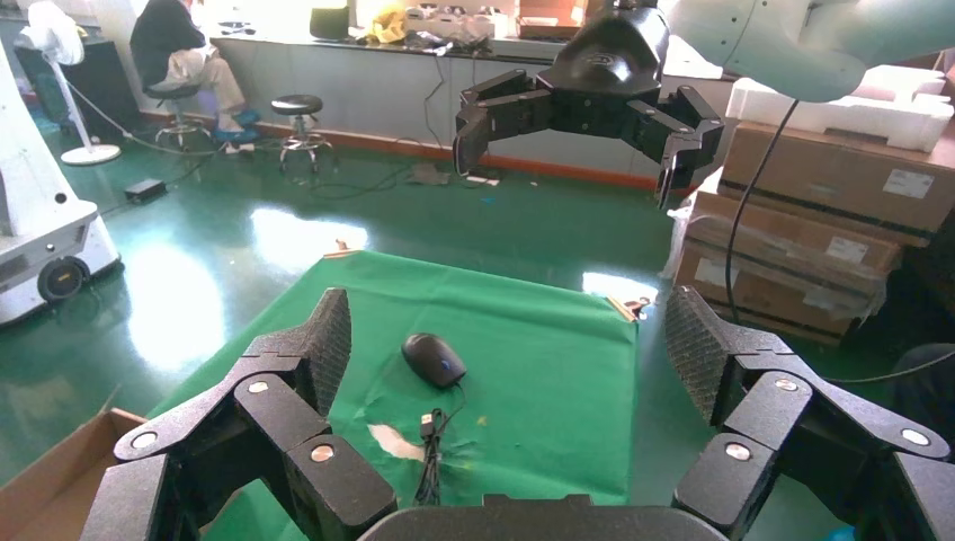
the black mouse grip opening (inches) = 2.3
the black mouse depth value (inches) = 26.1
the black mouse tip-to-tip length (inches) = 3.8
